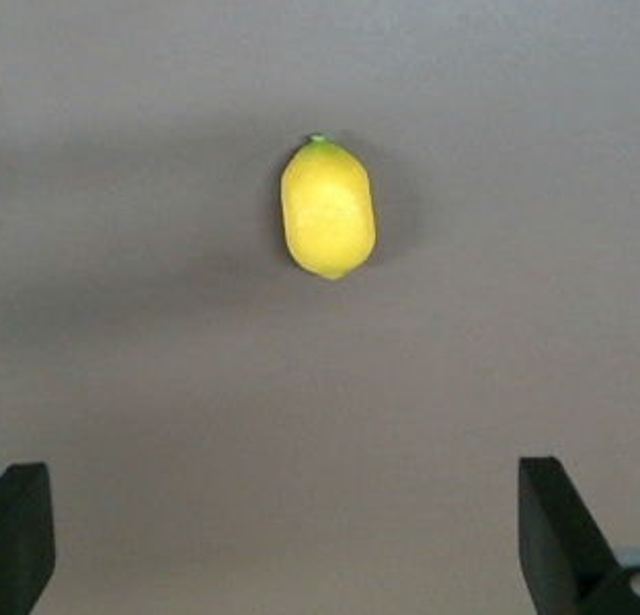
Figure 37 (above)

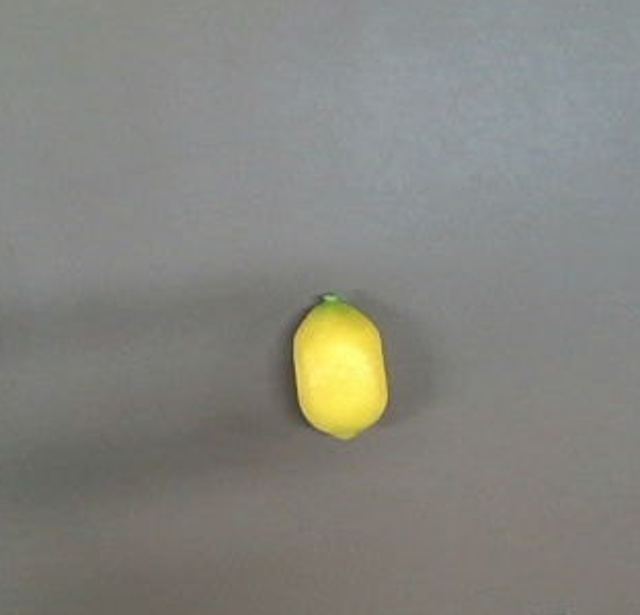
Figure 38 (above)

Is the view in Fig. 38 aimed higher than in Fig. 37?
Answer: yes
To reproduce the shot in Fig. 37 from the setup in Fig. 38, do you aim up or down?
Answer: down
